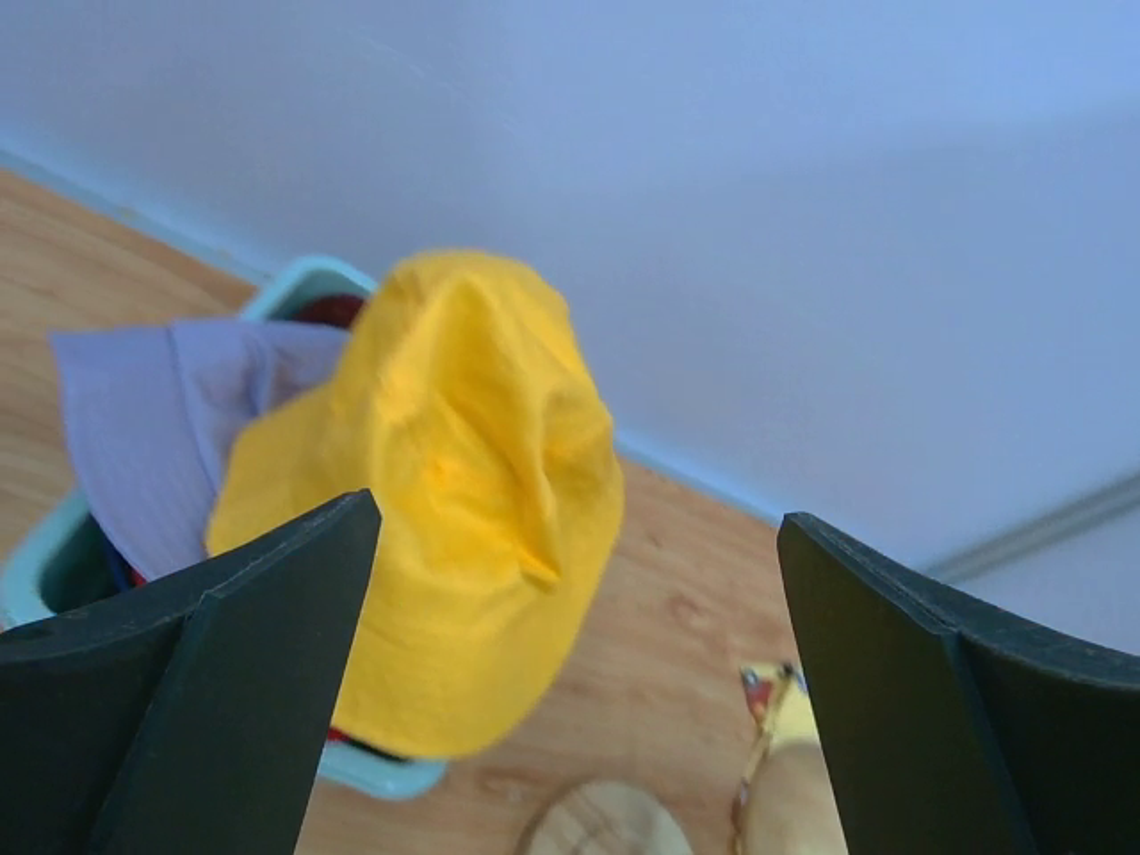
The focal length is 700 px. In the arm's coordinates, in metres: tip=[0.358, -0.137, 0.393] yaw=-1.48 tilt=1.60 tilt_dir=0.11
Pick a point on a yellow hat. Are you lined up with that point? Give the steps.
Yellow hat: pixel (460, 408)
Spot straight below the gripper: (216, 835)
Offset right in the picture ~ 0.002 m
Offset up in the picture ~ 0.114 m
Picture right, in the arm's axes = (cos(yaw), sin(yaw)) = (cos(-1.48), sin(-1.48)) = (0.091, -0.996)
Picture up, in the arm's axes = (-sin(yaw), cos(yaw)) = (0.996, 0.091)
Move = offset right * picture right + offset up * picture up = 0.002 * (0.091, -0.996) + 0.114 * (0.996, 0.091) = (0.114, 0.008) m
Goal = tip + move = (0.358, -0.137) + (0.114, 0.008) = (0.472, -0.129) m
Length of the move = sqrt(0.114**2 + 0.008**2) = 0.114 m
Lined up (within 0.02 m)? 0.114 >= 0.02, so no
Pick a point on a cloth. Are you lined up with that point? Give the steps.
Cloth: pixel (155, 399)
Spot straight below the gripper: (216, 835)
Offset right in the picture ~ -0.111 m
Offset up in the picture ~ 0.130 m
Picture right, in the arm's axes = (cos(yaw), sin(yaw)) = (cos(-1.48), sin(-1.48)) = (0.091, -0.996)
Picture up, in the arm's axes = (-sin(yaw), cos(yaw)) = (0.996, 0.091)
Move = offset right * picture right + offset up * picture up = -0.111 * (0.091, -0.996) + 0.130 * (0.996, 0.091) = (0.119, 0.122) m
Goal = tip + move = (0.358, -0.137) + (0.119, 0.122) = (0.477, -0.015) m
Length of the move = sqrt(0.119**2 + 0.122**2) = 0.170 m
Lined up (within 0.02 m)? 0.170 >= 0.02, so no
